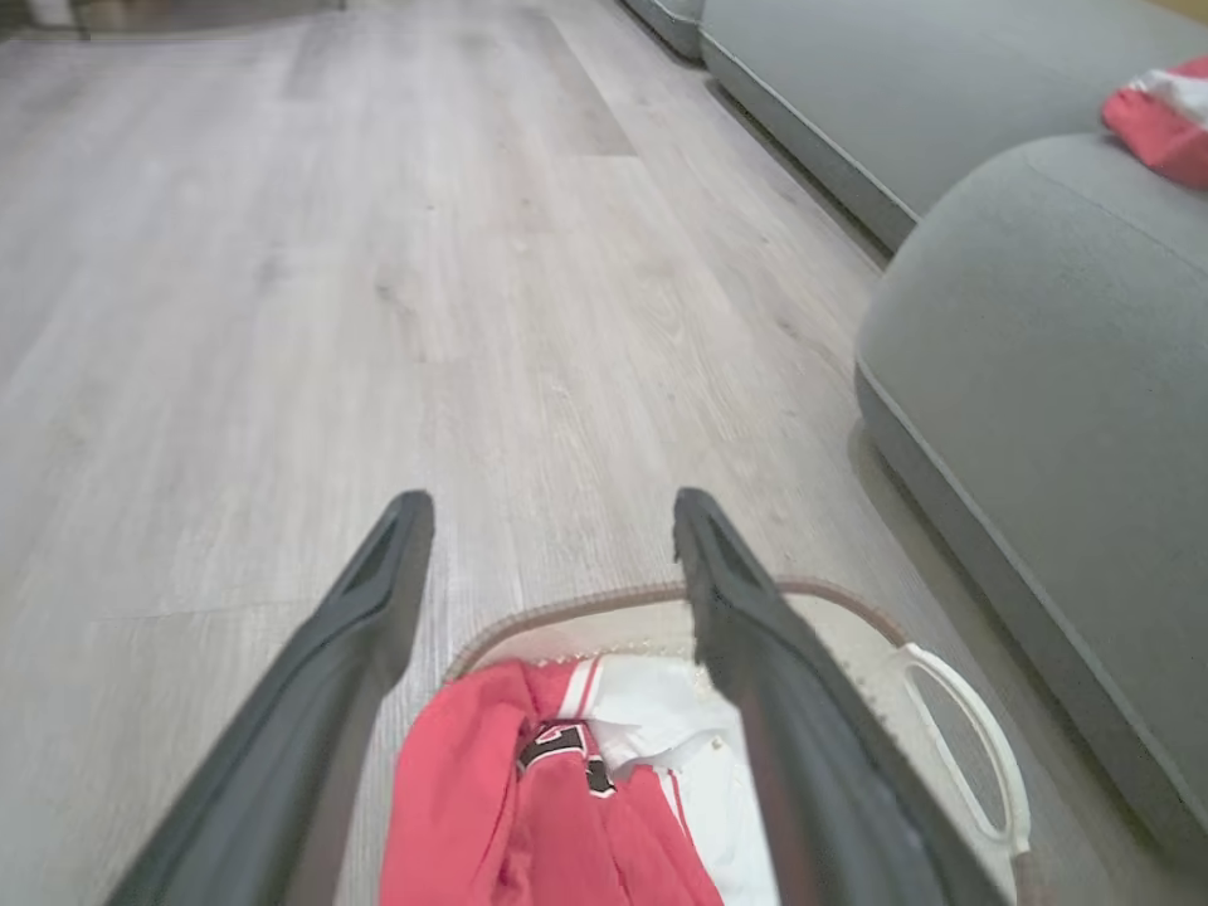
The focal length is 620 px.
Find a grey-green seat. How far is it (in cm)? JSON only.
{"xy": [1128, 376], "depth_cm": 37.4}
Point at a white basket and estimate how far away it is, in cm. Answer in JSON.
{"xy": [965, 731], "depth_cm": 33.3}
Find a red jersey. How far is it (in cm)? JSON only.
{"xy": [510, 804], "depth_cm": 30.1}
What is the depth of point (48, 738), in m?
0.443
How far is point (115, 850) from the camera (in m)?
0.396
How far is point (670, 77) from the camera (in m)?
1.595
